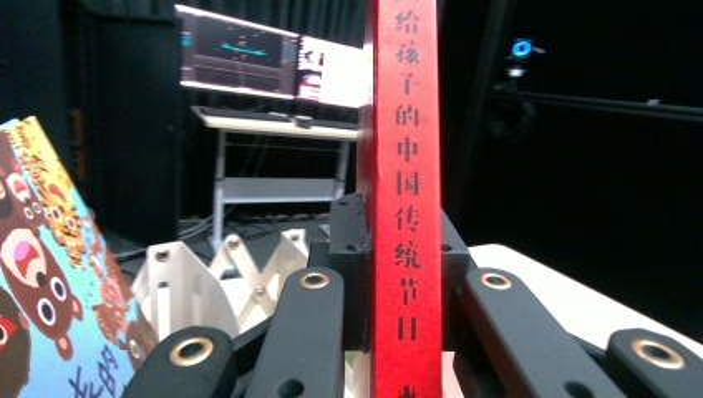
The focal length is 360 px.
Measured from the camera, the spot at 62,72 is 116 centimetres away.
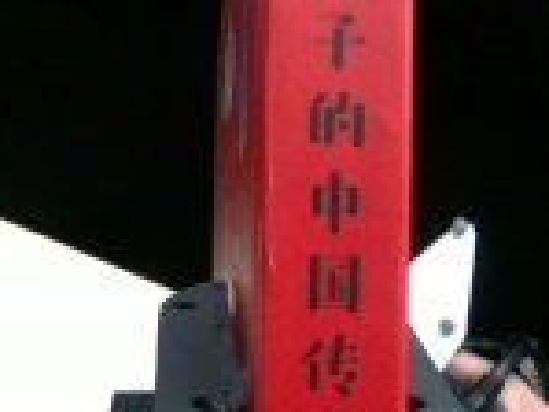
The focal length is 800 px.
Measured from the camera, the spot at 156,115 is 147 centimetres away.
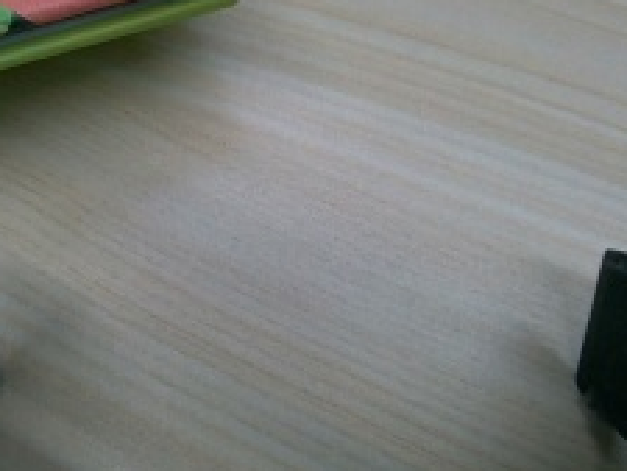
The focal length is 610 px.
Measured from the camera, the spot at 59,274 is 10 centimetres away.
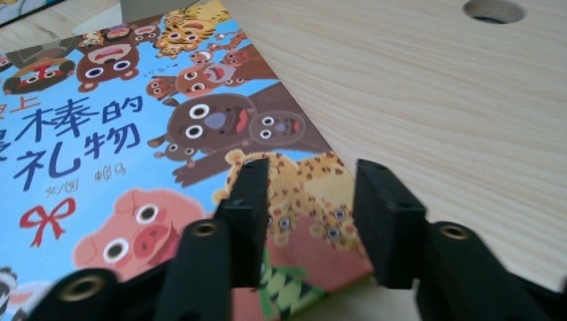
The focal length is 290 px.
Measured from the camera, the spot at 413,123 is 19 centimetres away.
